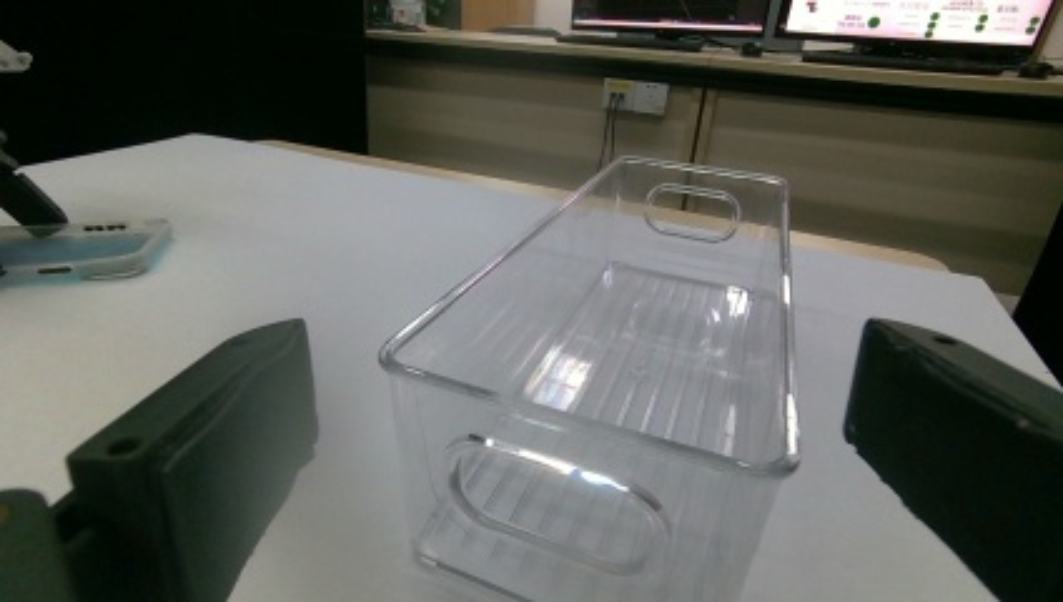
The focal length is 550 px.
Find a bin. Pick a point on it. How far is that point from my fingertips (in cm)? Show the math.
Where the fingertips would meet: pixel (573, 331), depth ~ 11.2 cm
Bin: pixel (628, 364), depth ~ 26.8 cm
Forward = object depth - fingertip depth = 26.8 - 11.2 = 15.6 cm
Right of the fingertips ~ 3.9 cm
Down from the fingertips ~ 2.5 cm
Distance = sqrt(forward**2 + right**2 + down**2) = sqrt(15.6**2 + 3.9**2 + 2.5**2) = 16.3 cm
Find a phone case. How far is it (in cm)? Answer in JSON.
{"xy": [89, 247], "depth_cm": 34.4}
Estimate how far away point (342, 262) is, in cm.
35.5
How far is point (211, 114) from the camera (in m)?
1.230
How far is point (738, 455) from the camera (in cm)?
21.7
